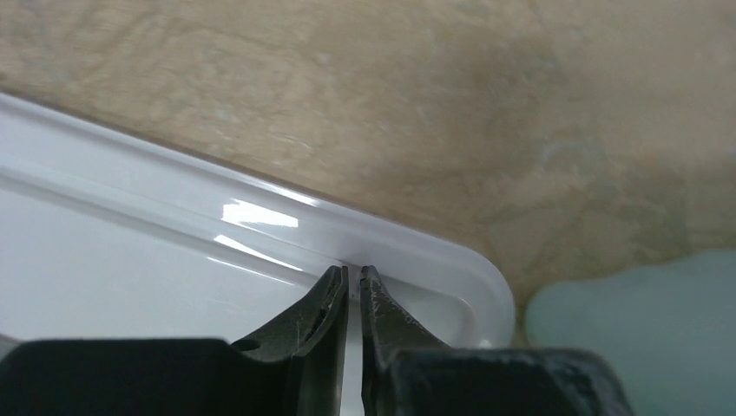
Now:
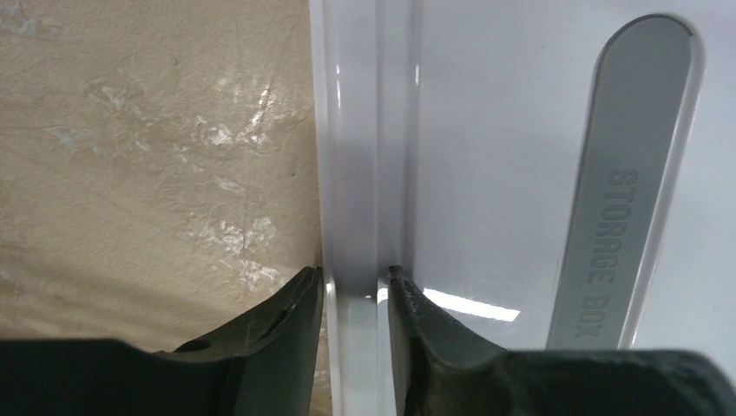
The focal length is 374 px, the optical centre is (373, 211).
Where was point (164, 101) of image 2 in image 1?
out of view
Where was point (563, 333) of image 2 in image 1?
out of view
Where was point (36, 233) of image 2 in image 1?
out of view
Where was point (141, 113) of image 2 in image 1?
out of view
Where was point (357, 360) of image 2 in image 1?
out of view
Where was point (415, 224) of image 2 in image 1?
out of view
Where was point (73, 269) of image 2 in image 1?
out of view
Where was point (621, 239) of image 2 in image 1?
out of view
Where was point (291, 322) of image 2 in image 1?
on the gripper
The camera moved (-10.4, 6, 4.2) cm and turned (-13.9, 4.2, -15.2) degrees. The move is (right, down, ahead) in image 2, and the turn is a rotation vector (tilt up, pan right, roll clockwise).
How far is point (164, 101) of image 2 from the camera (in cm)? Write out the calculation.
Same point in image 1: out of view, so can't triangulate
Depth: about 12.6 cm
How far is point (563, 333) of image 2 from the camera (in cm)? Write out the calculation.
Same point in image 1: out of view, so can't triangulate
Depth: about 15.4 cm
